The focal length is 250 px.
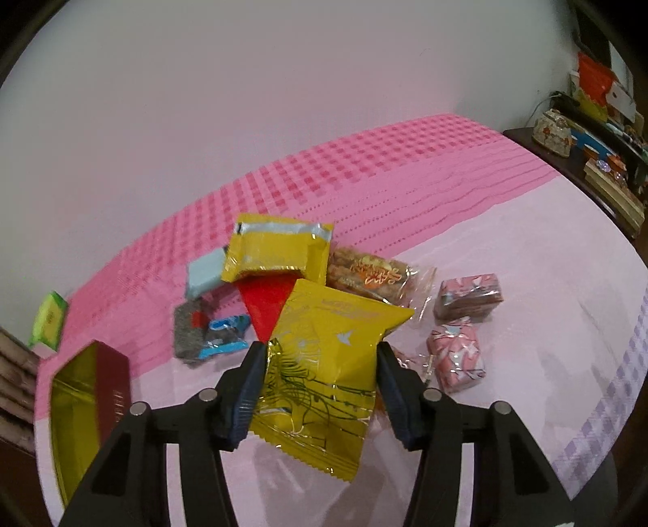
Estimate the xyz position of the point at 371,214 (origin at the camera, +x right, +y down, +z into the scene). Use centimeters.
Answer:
(5.8, -7.3, 26.7)

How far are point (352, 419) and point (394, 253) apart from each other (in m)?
0.169

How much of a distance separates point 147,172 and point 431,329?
465 millimetres

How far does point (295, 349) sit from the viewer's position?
0.116m

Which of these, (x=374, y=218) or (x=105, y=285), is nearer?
(x=374, y=218)

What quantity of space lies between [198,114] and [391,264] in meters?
0.365

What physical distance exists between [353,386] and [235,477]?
139 millimetres

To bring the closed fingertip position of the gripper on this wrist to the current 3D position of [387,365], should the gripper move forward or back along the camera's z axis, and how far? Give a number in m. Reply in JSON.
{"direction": "back", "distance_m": 0.033}

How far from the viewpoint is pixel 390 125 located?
16.27 inches

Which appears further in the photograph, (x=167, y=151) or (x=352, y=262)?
(x=167, y=151)

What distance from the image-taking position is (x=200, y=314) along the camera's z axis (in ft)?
0.690

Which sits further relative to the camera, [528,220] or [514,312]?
[528,220]

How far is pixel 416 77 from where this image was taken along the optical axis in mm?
347

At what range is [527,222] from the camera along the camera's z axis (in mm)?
211

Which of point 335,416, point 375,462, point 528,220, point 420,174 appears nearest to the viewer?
point 335,416

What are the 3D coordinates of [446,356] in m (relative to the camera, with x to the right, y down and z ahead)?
(0.084, 0.050, 0.144)

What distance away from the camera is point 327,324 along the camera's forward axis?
12.4cm

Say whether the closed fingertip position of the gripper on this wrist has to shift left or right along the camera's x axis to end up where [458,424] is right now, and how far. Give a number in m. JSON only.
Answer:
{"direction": "right", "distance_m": 0.043}

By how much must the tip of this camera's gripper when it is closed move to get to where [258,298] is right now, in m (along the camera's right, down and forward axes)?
(-0.054, -0.019, 0.086)

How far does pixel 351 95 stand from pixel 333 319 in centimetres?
42.1

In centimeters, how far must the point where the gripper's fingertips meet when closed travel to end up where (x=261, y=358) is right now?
3.7

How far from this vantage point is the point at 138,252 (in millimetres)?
361

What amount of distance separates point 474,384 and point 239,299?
0.733 ft

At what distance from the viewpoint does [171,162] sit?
0.332 m

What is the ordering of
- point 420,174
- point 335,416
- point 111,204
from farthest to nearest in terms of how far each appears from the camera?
point 111,204 > point 420,174 > point 335,416

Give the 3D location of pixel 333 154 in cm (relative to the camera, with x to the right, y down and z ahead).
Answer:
(2.3, -20.7, 37.4)

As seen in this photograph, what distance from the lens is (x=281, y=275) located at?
0.216m
